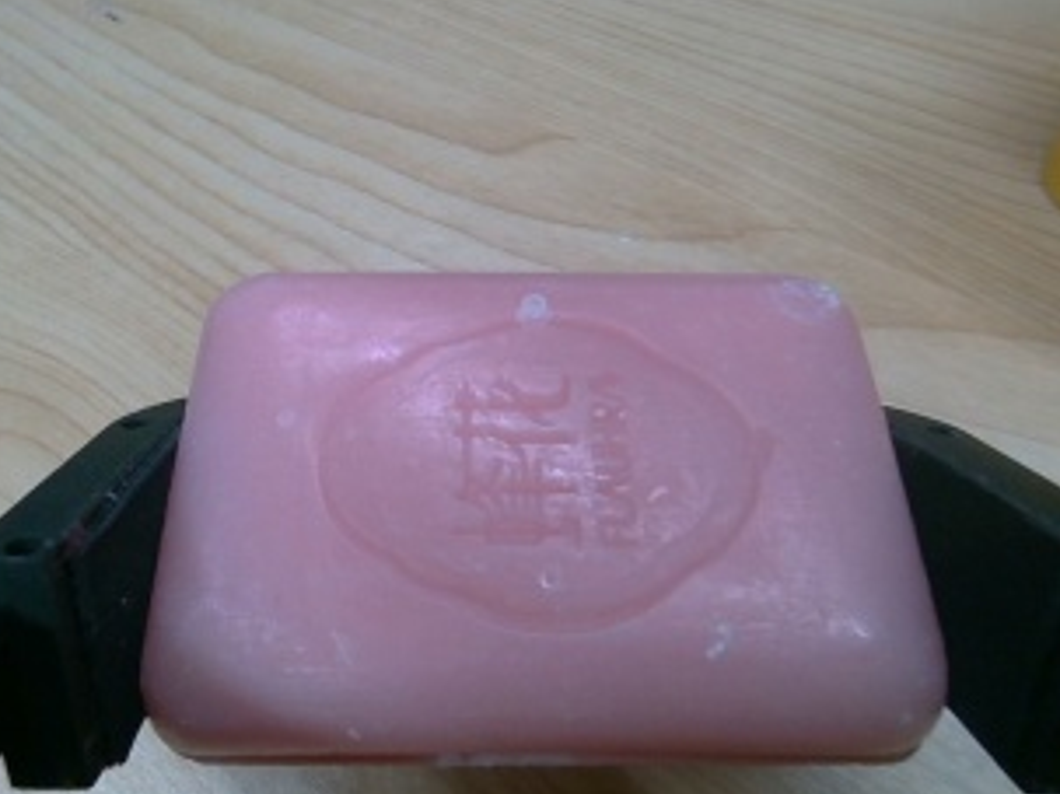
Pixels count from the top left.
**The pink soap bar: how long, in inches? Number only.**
2.8

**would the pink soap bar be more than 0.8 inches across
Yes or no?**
Yes

